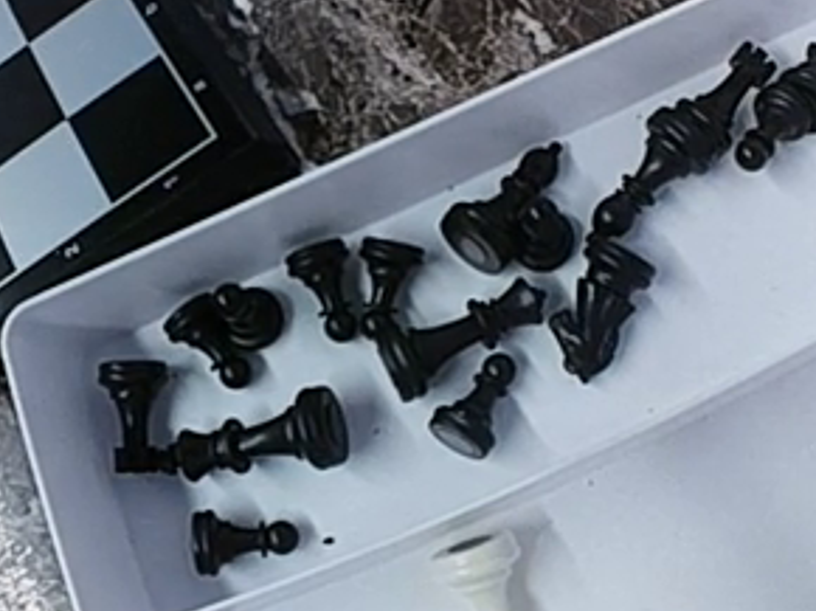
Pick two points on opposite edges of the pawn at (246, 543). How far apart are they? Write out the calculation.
Real size ≈ 2.4 cm
Edges: (192, 543), (296, 543)
Size in pixels = 296 - 192 = 104 px
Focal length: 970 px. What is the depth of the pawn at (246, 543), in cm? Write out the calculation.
Depth = focal length * real size / size in pixels = 970 * 2.4 / 104 = 22.4 cm
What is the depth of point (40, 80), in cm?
26.8
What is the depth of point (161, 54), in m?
0.261
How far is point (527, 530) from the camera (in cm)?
20.7
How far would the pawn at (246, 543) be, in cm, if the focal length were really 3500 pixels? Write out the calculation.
Depth = focal length * real size / size in pixels = 3500 * 2.4 / 104 = 80.8 cm
